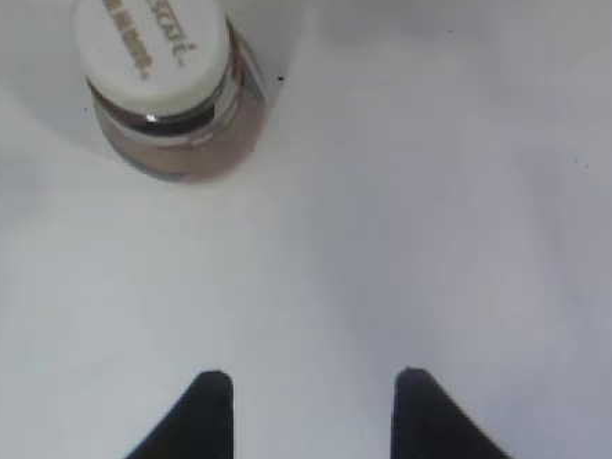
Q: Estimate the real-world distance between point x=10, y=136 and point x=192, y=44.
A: 18.5 cm
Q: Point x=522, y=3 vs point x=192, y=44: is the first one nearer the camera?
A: no
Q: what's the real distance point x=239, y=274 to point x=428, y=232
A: 9.0 cm
